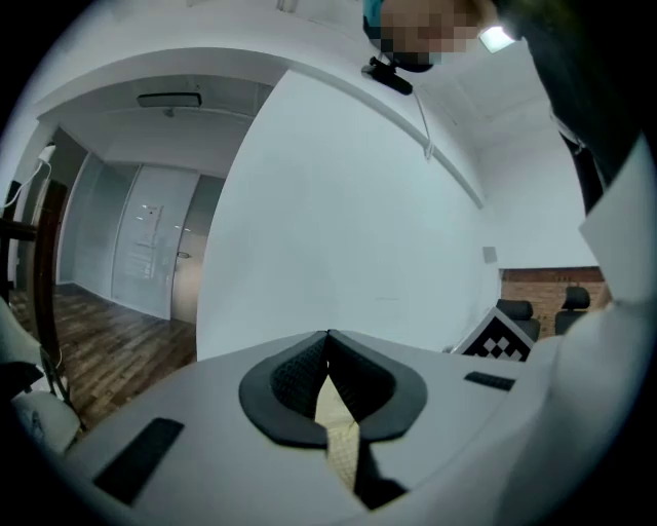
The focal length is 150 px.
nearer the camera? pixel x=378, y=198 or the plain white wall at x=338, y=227 It looks like the plain white wall at x=338, y=227 is nearer.
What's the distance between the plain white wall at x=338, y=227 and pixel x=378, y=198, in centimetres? Estimated: 25.6 centimetres.
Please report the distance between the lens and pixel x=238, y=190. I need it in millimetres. I'd estimate 432 millimetres.
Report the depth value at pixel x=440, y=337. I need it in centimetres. Roughly 82.5 centimetres from the viewpoint.
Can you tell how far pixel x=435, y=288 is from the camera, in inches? Looks like 31.3 inches.
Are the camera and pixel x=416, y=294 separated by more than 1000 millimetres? No
